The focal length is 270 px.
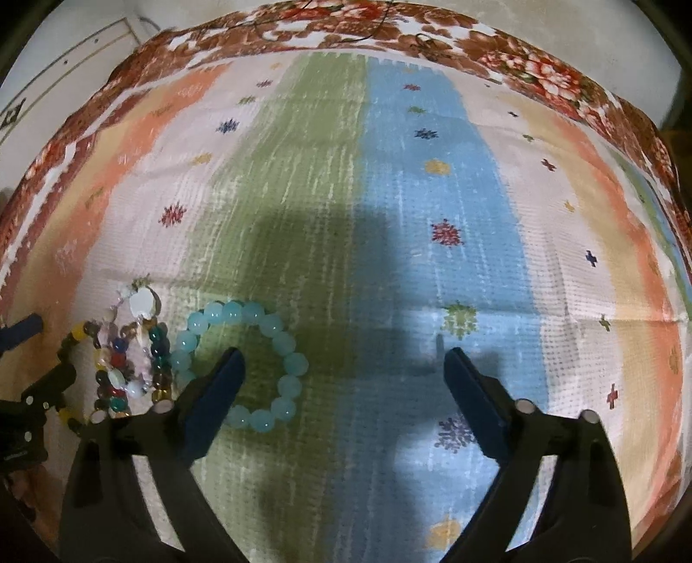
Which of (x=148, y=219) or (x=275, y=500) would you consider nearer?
(x=275, y=500)

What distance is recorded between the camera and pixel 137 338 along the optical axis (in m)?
0.118

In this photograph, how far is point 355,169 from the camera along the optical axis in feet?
0.596

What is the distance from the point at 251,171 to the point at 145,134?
199 mm

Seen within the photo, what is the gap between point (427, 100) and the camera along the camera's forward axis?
246mm

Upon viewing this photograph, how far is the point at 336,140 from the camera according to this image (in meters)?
0.199

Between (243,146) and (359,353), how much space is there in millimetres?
190

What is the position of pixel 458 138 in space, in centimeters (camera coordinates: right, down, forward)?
(10.6, -13.4, 21.0)

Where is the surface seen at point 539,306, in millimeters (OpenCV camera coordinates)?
(123, 17, 136)

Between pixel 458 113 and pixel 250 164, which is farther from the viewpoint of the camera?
pixel 458 113

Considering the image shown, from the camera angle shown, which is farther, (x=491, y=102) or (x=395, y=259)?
(x=491, y=102)

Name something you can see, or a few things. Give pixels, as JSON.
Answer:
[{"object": "floral red-brown cloth", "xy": [541, 78]}, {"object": "aqua bracelet", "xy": [285, 341]}]

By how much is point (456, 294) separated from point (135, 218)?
0.238 m

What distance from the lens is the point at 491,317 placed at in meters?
0.133

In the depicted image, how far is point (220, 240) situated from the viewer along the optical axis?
0.497ft

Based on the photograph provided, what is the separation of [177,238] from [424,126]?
0.232m

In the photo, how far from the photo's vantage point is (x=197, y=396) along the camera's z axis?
0.070 m

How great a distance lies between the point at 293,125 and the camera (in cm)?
20.9
